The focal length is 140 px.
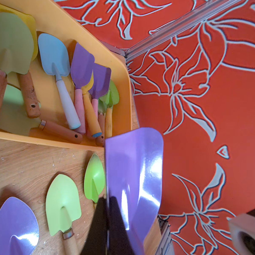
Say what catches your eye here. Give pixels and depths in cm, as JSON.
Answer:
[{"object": "box", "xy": [54, 21], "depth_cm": 25.7}]

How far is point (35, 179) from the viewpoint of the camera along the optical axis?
0.242 m

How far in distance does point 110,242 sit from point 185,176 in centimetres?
62.6

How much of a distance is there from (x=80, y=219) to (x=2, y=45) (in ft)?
1.153

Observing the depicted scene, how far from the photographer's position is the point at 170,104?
1.997 feet

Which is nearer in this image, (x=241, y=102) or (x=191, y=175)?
(x=241, y=102)

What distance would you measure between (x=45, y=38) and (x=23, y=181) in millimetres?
260

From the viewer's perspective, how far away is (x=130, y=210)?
0.119 meters

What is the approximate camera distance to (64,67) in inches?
11.80

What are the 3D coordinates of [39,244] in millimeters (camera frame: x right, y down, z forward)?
(-155, 193, 236)

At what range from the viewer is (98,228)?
6.9cm

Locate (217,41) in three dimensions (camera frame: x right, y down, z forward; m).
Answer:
(0.287, -0.264, 0.506)

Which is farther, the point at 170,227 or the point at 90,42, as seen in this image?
the point at 170,227

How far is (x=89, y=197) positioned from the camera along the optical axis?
33.6cm

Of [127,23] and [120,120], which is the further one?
[127,23]

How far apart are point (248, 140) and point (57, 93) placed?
0.576 m

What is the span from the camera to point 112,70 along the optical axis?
42.8 centimetres

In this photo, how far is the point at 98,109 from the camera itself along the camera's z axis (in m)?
0.380
